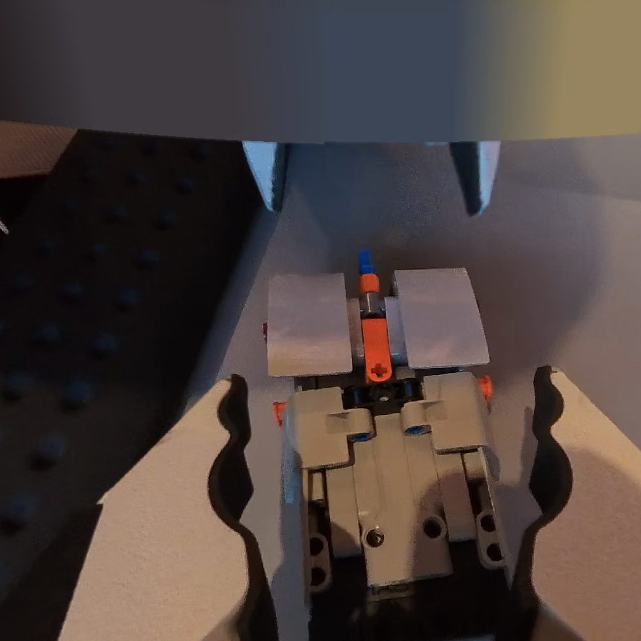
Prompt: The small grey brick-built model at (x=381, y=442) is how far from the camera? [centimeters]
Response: about 14.5cm

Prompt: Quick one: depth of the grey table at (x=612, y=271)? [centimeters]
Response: about 21.9cm

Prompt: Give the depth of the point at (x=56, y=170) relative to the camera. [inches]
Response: about 10.7in

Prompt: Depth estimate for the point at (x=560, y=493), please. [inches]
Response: about 3.3in

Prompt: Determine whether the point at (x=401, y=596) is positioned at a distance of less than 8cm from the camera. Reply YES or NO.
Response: NO

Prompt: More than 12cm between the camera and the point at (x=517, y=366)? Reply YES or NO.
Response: YES

